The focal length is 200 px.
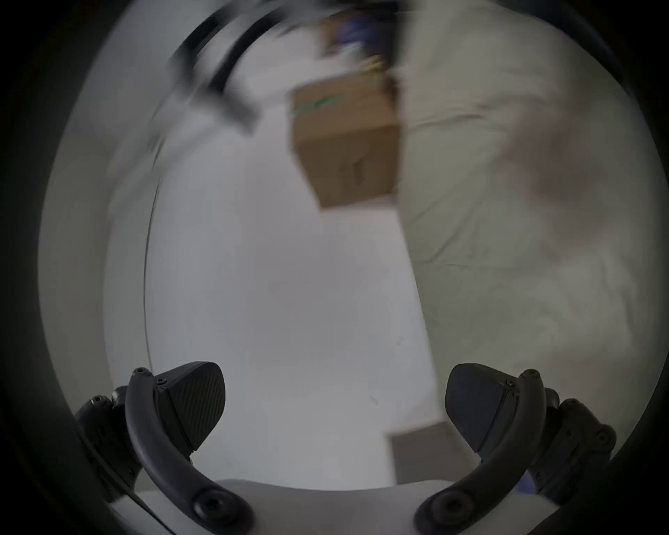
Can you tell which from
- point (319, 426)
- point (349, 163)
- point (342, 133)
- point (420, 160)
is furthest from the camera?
point (319, 426)

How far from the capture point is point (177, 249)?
4.997 feet

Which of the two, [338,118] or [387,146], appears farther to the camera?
[387,146]

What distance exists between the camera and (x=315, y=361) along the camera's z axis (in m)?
1.128

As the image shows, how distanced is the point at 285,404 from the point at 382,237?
4.195 ft

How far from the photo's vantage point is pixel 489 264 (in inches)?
14.73

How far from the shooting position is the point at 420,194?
67.8cm

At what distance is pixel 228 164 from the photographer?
1605 millimetres

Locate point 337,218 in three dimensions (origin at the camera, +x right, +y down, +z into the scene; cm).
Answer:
(1.9, -32.9, 128.3)

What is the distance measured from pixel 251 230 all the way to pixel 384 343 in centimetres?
121.7

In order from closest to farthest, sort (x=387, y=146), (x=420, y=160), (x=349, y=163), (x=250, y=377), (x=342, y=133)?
1. (x=420, y=160)
2. (x=342, y=133)
3. (x=387, y=146)
4. (x=349, y=163)
5. (x=250, y=377)

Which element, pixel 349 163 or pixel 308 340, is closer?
pixel 349 163

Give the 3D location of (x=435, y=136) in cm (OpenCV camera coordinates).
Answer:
(26.9, -35.6, 41.0)

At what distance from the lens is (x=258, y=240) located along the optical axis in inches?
53.66

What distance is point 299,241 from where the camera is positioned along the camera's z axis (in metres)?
1.300

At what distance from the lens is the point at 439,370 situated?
961 millimetres

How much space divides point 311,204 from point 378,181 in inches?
19.67

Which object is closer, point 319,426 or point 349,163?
point 349,163

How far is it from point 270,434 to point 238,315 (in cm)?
94.2

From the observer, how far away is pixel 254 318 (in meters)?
1.258

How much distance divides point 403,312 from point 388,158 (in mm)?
850

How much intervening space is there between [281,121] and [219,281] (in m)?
1.690

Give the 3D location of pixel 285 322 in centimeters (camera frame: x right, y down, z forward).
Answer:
(-31.4, 34.7, 121.2)
